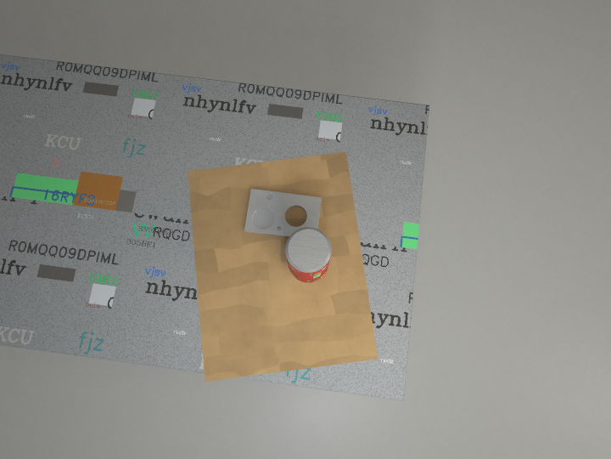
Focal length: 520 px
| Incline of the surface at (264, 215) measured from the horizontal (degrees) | 0° |
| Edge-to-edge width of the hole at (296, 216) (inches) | 1.4 inches |
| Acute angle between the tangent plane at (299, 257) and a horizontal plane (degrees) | 0° |
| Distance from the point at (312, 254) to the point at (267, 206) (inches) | 6.7 inches |
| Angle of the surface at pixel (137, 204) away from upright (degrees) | 90° |
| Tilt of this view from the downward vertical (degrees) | 13° |
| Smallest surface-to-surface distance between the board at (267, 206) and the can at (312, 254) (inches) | 0.2 inches |
